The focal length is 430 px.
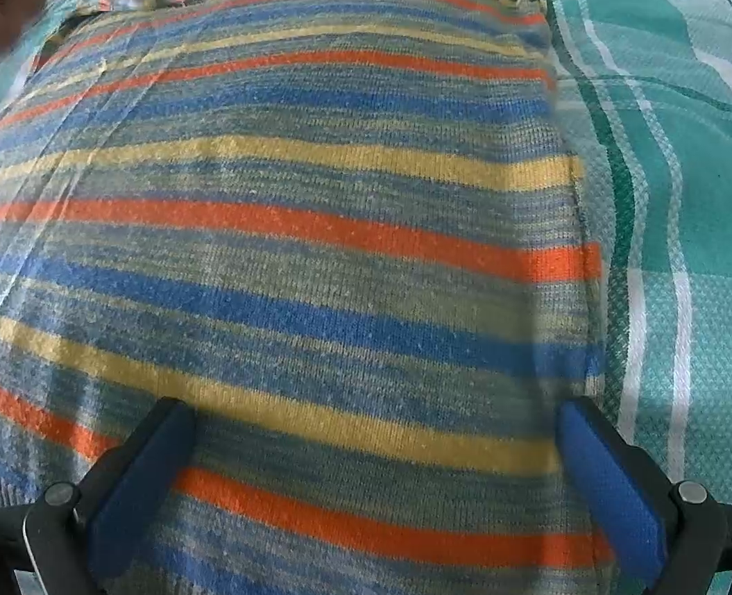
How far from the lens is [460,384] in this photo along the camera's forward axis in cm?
10.1

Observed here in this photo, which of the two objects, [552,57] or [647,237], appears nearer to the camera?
[647,237]

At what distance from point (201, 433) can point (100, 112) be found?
0.166 meters

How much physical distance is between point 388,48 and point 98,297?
146 millimetres

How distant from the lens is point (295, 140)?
0.133 m

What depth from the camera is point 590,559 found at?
8.2cm

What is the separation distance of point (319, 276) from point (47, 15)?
51.3cm

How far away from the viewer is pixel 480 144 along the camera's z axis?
128 millimetres

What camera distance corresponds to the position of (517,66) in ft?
0.496

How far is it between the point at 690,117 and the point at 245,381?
0.655ft

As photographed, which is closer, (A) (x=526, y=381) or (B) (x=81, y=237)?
(A) (x=526, y=381)

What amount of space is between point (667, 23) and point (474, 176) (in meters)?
0.209

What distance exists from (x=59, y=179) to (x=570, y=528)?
224mm

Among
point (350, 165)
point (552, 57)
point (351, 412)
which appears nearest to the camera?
point (351, 412)

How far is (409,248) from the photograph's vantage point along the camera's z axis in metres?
0.115

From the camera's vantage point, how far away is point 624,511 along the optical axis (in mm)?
67

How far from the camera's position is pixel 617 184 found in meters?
0.118

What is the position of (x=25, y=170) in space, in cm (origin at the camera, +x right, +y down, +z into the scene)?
(-17.5, -6.2, 15.9)

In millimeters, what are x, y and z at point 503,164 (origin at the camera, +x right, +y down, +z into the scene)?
(43, -42, 124)

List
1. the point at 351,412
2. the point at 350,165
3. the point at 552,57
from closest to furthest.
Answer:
the point at 351,412 < the point at 350,165 < the point at 552,57

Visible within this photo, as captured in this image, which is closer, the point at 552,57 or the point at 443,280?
the point at 443,280

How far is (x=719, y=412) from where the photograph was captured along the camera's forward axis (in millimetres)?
87

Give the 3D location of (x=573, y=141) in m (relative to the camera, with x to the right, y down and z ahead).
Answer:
(0.072, -0.053, 0.128)
